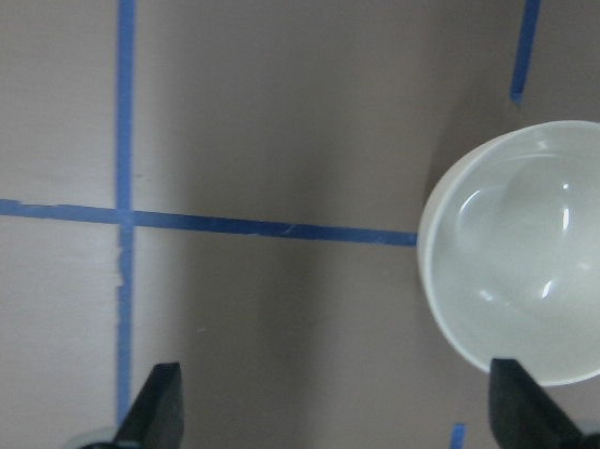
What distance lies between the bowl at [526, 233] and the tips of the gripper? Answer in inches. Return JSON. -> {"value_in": 10.5}
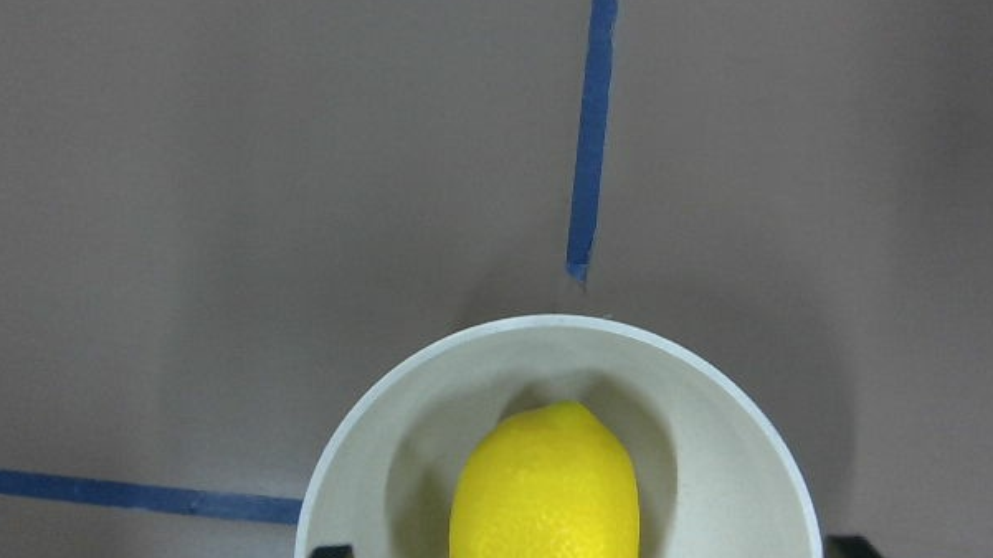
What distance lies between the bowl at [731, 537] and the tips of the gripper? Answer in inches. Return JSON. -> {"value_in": 4.5}
